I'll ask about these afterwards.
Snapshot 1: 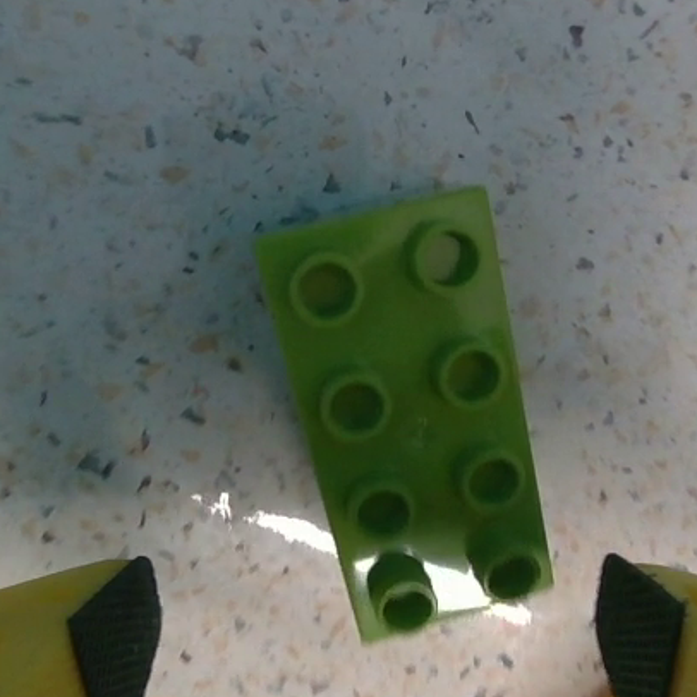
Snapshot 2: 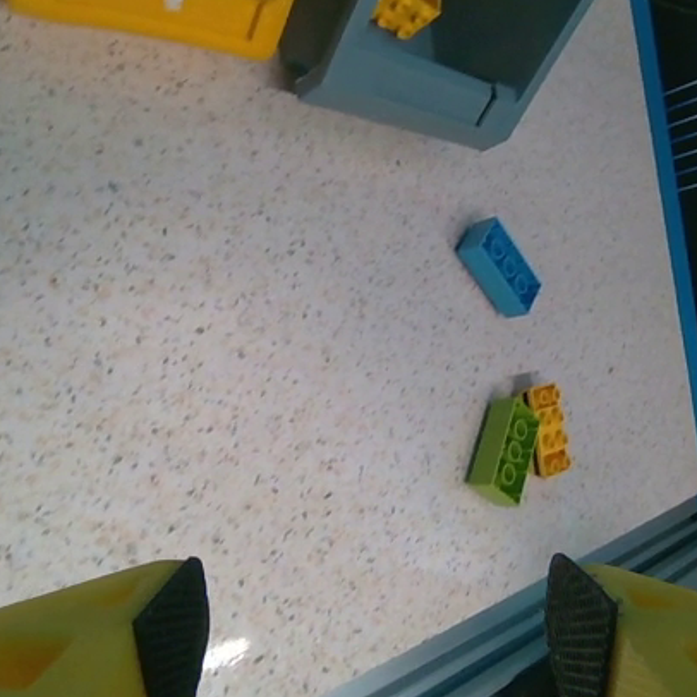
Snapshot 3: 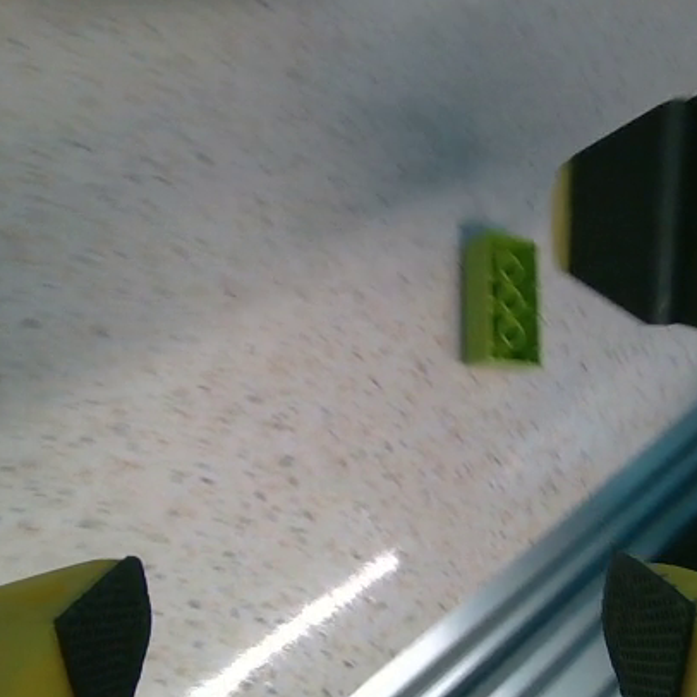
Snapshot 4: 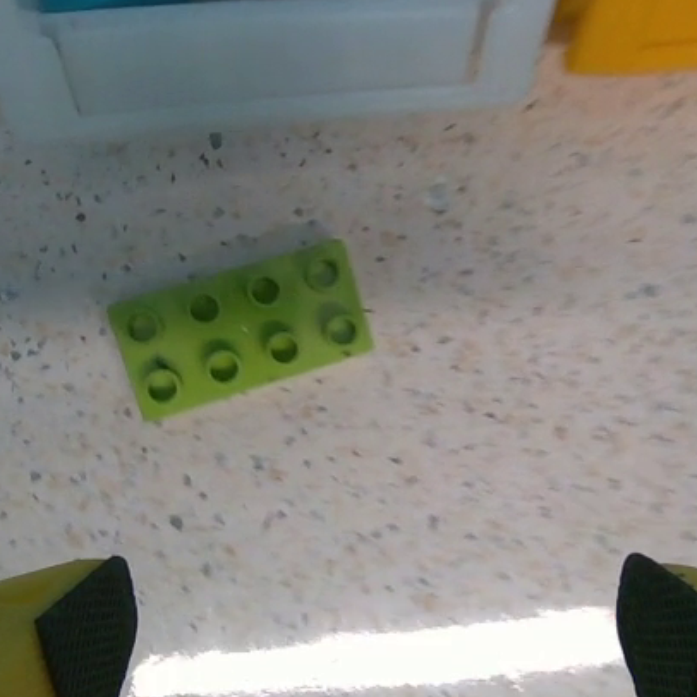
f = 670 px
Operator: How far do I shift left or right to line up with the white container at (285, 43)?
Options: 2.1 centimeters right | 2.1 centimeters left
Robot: 2.1 centimeters left
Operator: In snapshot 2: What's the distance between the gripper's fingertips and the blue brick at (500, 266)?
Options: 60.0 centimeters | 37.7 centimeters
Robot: 37.7 centimeters
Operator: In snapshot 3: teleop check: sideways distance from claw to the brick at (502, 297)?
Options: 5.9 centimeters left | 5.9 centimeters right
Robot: 5.9 centimeters right
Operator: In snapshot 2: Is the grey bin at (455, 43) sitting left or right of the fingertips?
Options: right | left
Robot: right
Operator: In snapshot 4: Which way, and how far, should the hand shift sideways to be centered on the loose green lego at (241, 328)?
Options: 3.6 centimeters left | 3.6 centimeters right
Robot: 3.6 centimeters left
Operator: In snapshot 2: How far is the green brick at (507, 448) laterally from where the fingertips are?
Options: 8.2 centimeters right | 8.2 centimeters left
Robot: 8.2 centimeters right
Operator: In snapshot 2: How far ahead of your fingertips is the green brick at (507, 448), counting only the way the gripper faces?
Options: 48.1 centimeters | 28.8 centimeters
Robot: 28.8 centimeters
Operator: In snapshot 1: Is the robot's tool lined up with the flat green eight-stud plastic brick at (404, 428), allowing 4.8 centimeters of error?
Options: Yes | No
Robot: Yes
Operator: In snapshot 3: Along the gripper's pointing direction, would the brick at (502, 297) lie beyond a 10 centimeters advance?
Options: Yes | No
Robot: Yes
